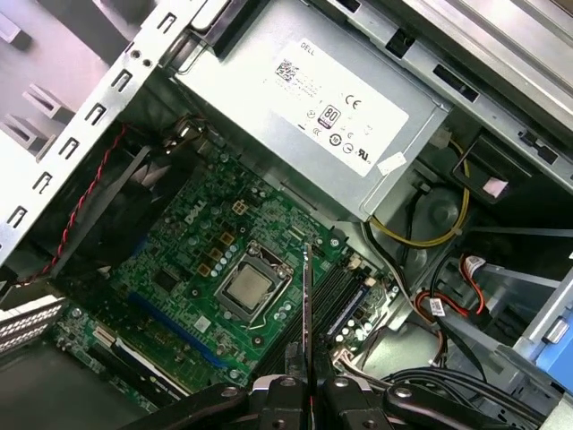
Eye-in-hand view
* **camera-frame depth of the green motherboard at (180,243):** 33.7 cm
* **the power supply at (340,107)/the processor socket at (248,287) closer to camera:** the power supply
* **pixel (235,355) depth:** 33.5 cm
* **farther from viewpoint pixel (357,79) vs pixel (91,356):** pixel (91,356)
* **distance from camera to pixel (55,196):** 19.0 cm
